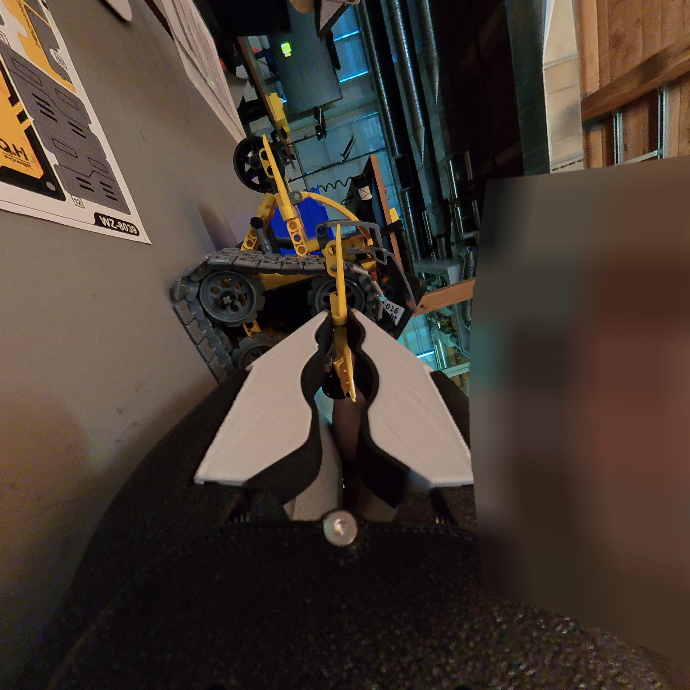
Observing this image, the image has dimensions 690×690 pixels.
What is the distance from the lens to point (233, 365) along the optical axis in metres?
0.18

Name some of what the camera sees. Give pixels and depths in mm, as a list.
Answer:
- grey table (112, 336): 110 mm
- sticker sheet (56, 123): 114 mm

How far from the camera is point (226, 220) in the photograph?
11.44 inches

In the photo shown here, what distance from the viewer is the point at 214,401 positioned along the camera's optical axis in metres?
0.08

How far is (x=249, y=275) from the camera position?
163 millimetres

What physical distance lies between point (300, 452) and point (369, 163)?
1.85m

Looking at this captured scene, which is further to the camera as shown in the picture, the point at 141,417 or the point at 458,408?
the point at 141,417

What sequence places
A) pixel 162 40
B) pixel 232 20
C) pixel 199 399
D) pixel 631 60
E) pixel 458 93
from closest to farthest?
pixel 199 399 → pixel 162 40 → pixel 232 20 → pixel 631 60 → pixel 458 93

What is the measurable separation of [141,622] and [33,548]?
0.05 meters

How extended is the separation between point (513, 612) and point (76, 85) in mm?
236

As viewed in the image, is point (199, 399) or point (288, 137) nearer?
point (199, 399)

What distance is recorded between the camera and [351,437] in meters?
0.48

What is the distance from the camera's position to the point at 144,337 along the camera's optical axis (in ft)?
0.41

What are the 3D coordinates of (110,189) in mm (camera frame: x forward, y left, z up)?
(134, 108, 72)

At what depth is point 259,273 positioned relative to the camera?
167 millimetres

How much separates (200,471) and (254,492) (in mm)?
14

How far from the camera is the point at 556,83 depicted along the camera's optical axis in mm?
2038

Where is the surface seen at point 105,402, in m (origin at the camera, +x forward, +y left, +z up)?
(0.098, 0.081, -0.020)
